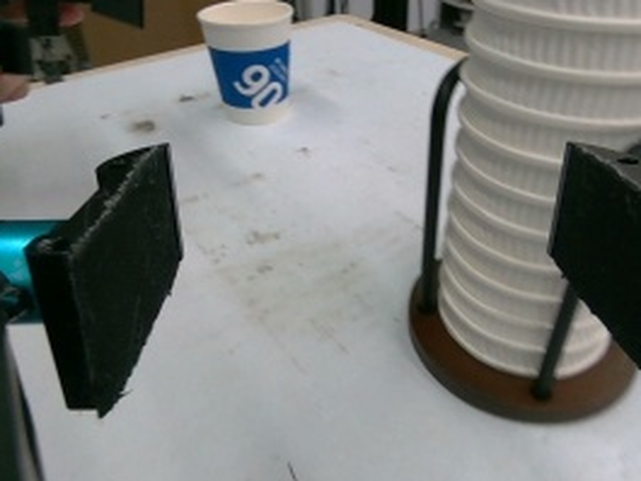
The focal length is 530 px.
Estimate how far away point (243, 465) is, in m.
0.21
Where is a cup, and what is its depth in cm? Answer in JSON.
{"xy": [257, 78], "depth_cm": 44.2}
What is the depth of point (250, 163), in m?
0.41
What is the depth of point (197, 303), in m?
0.28
